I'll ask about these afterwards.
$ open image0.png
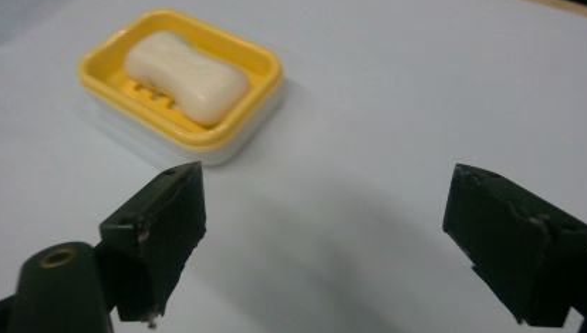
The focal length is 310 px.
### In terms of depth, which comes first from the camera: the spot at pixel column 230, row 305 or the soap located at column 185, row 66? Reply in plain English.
Comparing the spot at pixel column 230, row 305 with the soap located at column 185, row 66, the nearer to the camera is the spot at pixel column 230, row 305.

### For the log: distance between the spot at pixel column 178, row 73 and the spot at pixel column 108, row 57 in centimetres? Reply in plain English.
The spot at pixel column 108, row 57 lies at a distance from the spot at pixel column 178, row 73 of about 6.8 cm.

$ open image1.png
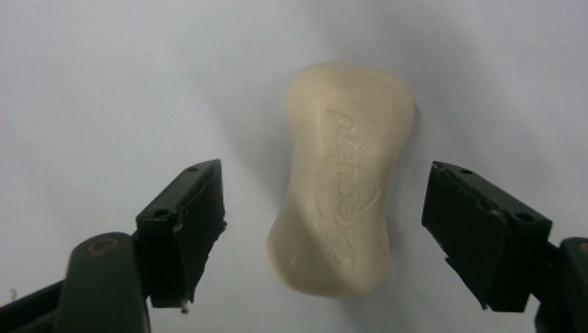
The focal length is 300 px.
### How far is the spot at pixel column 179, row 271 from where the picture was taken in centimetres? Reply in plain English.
The depth of the spot at pixel column 179, row 271 is 6.8 cm.

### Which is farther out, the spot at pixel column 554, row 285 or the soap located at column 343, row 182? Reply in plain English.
Between the spot at pixel column 554, row 285 and the soap located at column 343, row 182, the one lying at greater depth is the soap located at column 343, row 182.

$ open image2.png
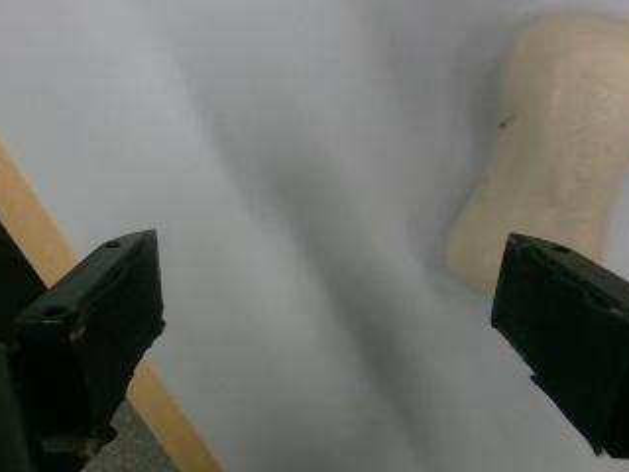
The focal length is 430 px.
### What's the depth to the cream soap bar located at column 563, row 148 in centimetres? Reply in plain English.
The distance from the camera to the cream soap bar located at column 563, row 148 is 13.3 cm.

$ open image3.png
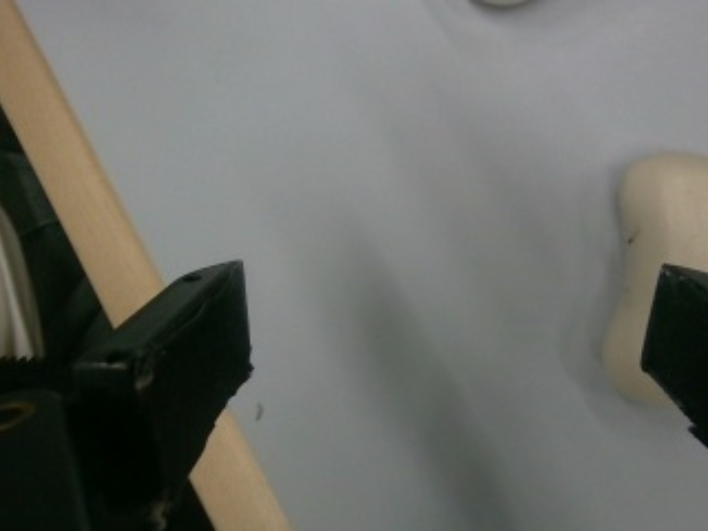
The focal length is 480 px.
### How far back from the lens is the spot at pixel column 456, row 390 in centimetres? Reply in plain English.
In camera coordinates, the spot at pixel column 456, row 390 has a depth of 18.2 cm.

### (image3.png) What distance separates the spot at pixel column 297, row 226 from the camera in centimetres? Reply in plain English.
By my estimate, the spot at pixel column 297, row 226 is 19.9 cm from the camera.

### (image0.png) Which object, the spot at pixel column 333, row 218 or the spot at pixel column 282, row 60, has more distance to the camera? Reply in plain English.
Of the spot at pixel column 333, row 218 and the spot at pixel column 282, row 60, the one with the larger depth is the spot at pixel column 282, row 60.

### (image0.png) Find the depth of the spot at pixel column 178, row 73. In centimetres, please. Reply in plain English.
The spot at pixel column 178, row 73 lies at roughly 20.2 cm from the camera.

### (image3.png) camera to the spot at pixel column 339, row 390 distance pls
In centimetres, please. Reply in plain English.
The z-distance from the camera to the spot at pixel column 339, row 390 is 18.6 cm.

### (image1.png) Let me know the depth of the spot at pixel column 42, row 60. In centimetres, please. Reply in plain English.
The picture puts the spot at pixel column 42, row 60 at a depth of 13.9 cm.

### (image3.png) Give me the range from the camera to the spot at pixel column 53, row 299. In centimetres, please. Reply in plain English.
Relative to the camera, the spot at pixel column 53, row 299 sits at a depth of 20.9 cm.

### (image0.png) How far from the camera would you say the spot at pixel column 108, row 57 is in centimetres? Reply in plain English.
By my estimate, the spot at pixel column 108, row 57 is 22.6 cm from the camera.

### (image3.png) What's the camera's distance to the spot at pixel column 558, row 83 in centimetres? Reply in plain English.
The spot at pixel column 558, row 83 appears at a camera distance of 20.1 cm.

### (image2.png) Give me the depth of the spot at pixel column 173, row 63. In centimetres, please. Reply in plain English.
The picture puts the spot at pixel column 173, row 63 at a depth of 15.1 cm.

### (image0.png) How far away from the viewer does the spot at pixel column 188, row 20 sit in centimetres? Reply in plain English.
Seen from the camera, the spot at pixel column 188, row 20 lies at a depth of 23.9 cm.

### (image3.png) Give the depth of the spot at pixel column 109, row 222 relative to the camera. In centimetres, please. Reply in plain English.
From where the picture was taken, the spot at pixel column 109, row 222 is about 20.5 cm away.

